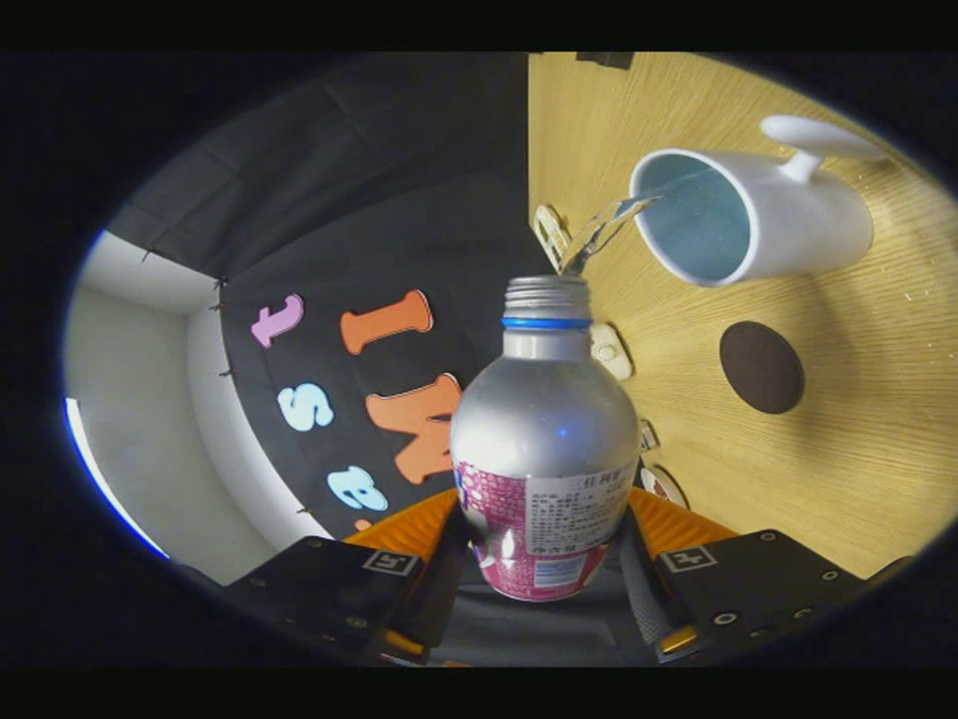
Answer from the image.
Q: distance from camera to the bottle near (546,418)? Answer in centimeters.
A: Somewhere near 8.5 centimeters.
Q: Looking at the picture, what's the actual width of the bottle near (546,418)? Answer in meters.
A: Maybe 0.057 meters.
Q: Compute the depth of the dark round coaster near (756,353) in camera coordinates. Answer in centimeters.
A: Approximately 18.4 centimeters.
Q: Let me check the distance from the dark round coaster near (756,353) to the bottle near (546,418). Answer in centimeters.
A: approx 18.1 centimeters
